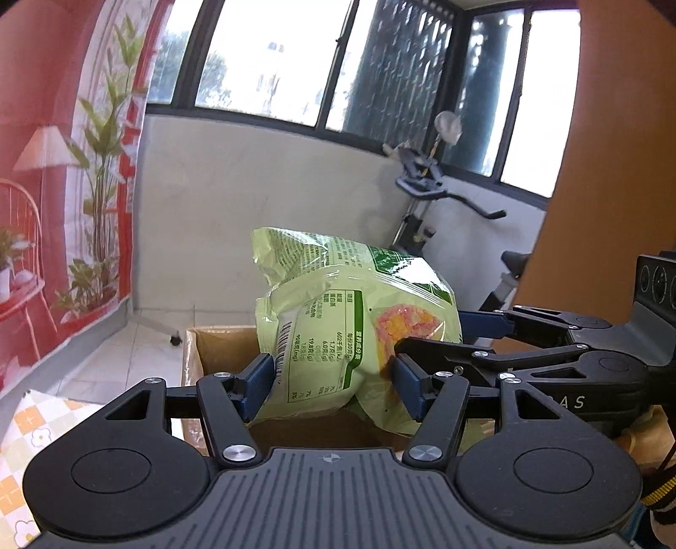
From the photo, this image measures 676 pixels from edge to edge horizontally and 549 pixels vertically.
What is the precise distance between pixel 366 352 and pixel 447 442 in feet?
0.23

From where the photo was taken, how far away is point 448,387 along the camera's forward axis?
88 millimetres

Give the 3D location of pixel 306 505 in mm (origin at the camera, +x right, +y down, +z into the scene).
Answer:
(-5, 38, 45)

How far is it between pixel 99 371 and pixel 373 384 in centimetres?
125.7

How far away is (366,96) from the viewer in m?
1.52

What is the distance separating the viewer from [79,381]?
0.84 metres

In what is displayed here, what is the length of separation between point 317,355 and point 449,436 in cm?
7.3

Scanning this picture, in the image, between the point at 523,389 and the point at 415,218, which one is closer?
the point at 523,389

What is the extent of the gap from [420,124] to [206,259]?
4.754 ft

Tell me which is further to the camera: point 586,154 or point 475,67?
point 475,67

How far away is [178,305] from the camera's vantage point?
1480mm

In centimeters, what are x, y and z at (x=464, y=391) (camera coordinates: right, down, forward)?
(3.9, 3.2, 8.4)

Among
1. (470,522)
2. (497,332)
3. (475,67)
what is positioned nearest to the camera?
(470,522)

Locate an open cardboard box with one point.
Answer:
(220,350)

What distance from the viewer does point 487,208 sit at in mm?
1227

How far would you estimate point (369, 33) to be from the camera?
135.5cm

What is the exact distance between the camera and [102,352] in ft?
3.36

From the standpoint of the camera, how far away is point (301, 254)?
0.486 ft

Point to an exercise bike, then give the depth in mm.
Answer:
(417,187), 1099 mm
